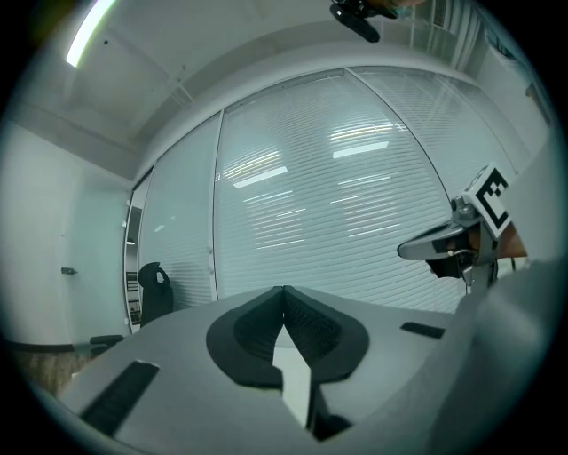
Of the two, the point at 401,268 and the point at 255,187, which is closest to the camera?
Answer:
the point at 401,268
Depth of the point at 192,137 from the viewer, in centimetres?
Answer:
99.0 centimeters
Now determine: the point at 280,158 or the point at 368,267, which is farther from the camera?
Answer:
the point at 280,158
